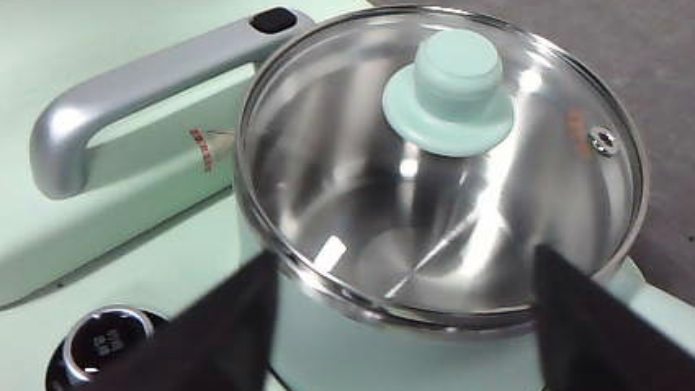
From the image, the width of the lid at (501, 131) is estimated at 15.4 centimetres.
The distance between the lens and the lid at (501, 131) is 26.8 centimetres.
